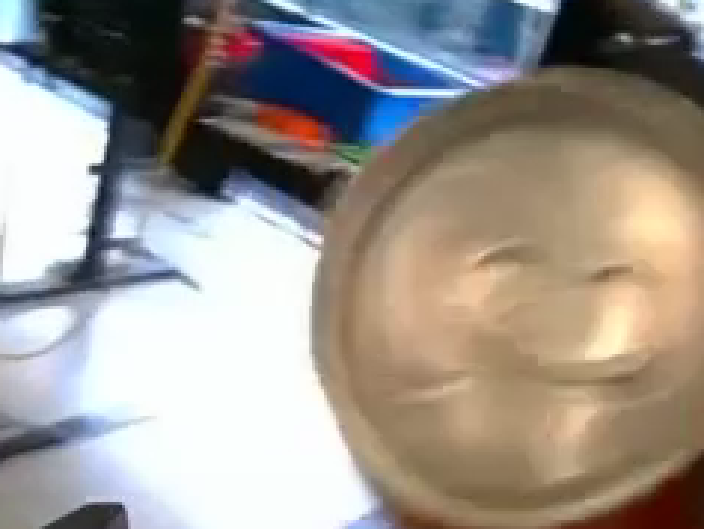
> Work out how far the point at (209,46) is from the camera's viewpoint.
The point at (209,46) sits about 253 centimeters away.
> Work out how far the point at (158,381) is from the camera's viewpoint.
The point at (158,381) sits about 276 centimeters away.
> Work out how far the point at (236,393) is from the camera's viewpoint.
The point at (236,393) sits about 283 centimeters away.
> Work out how far the point at (78,141) is from the camera's viewpoint.
The point at (78,141) sits about 425 centimeters away.
> Work out how far the point at (25,277) is from the camera's viewpoint.
The point at (25,277) sits about 302 centimeters away.
